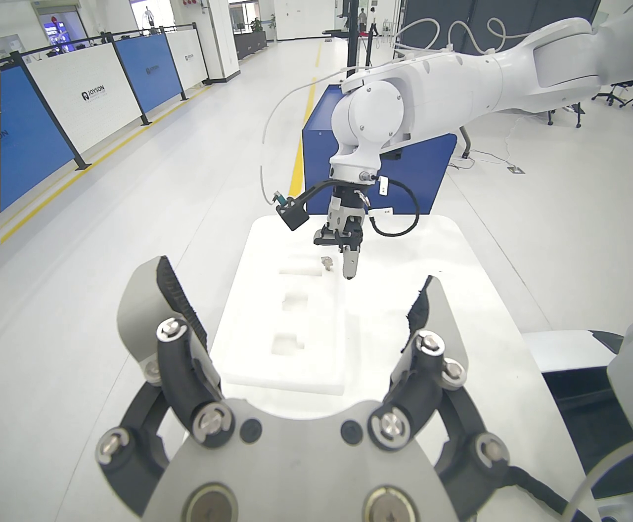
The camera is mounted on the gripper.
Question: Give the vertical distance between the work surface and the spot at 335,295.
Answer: Approximately 28 mm.

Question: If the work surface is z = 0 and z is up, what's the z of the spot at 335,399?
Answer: Approximately 0 mm.

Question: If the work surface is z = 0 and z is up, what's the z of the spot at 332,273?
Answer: Approximately 29 mm.

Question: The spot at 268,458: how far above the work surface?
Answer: Approximately 359 mm.

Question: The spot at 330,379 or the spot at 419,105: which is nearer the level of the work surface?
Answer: The spot at 330,379.

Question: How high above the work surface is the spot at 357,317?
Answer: Approximately 0 mm.

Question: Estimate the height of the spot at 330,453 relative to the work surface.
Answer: Approximately 358 mm.

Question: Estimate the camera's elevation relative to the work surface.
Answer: Approximately 429 mm.

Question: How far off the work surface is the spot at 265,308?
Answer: Approximately 28 mm.

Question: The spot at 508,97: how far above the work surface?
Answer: Approximately 354 mm.

